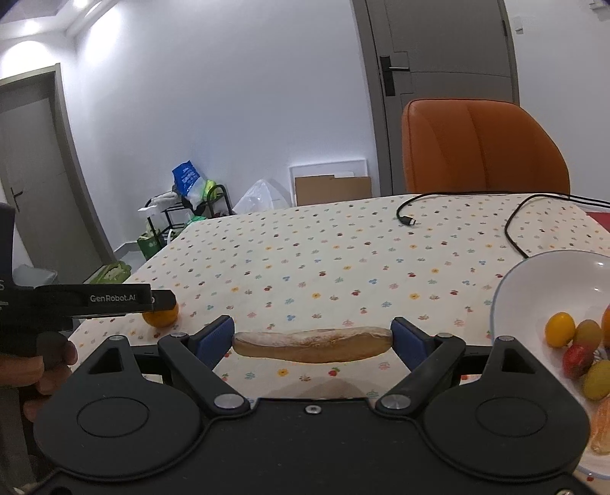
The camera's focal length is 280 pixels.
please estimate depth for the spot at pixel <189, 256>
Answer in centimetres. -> Close to 38.5 centimetres.
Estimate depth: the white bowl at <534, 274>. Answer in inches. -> Estimated at 6.9 inches.
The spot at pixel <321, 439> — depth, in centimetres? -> I'd say 4.6 centimetres.
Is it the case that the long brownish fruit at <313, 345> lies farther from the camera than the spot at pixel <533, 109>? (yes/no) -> No
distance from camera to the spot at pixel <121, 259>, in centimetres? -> Estimated at 232.5 centimetres.
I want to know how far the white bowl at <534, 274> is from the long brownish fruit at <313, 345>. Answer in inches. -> Roughly 7.3 inches.
